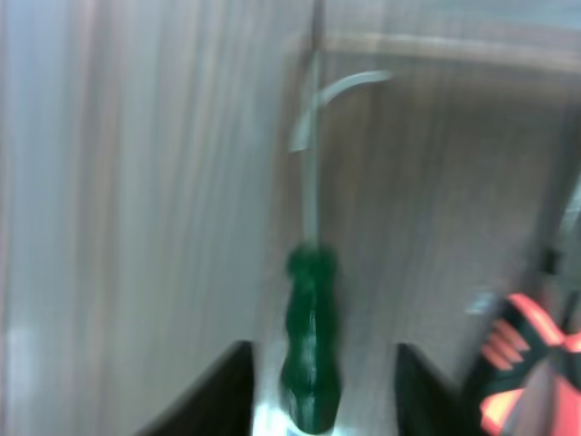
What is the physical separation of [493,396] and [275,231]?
94 millimetres

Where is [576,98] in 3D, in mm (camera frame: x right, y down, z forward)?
(97, -40, 124)

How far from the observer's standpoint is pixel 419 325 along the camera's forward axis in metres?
0.144

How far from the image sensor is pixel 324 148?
13.5cm

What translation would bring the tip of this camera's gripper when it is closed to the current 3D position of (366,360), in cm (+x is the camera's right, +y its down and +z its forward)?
(2.1, 2.0, 5.4)

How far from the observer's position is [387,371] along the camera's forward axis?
0.149m

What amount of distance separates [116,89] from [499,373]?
0.161 metres

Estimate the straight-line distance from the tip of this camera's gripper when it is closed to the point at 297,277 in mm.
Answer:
50

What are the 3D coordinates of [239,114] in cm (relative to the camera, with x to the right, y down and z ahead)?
(-1.7, -3.5, 13.5)

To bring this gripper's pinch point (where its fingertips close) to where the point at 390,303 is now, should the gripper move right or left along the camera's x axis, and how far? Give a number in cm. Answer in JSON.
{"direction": "right", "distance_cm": 2.9}

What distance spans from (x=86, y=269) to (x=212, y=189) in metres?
0.056

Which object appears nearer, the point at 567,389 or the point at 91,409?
the point at 567,389

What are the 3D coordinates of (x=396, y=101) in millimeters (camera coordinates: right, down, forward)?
(36, -39, 130)

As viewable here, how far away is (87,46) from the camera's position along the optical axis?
0.135 m

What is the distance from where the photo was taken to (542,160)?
0.129 metres

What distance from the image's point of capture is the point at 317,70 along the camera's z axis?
130 millimetres

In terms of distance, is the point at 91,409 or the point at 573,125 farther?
the point at 91,409

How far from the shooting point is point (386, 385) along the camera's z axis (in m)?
0.150

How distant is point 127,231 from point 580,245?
0.164 metres

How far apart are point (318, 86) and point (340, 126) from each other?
15 millimetres

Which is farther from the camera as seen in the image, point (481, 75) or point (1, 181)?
point (1, 181)

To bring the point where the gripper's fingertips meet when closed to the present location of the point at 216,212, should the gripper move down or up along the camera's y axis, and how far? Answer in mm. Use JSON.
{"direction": "up", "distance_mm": 36}

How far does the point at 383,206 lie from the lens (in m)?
0.137

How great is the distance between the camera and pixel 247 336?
150 mm

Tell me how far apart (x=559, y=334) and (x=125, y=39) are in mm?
177
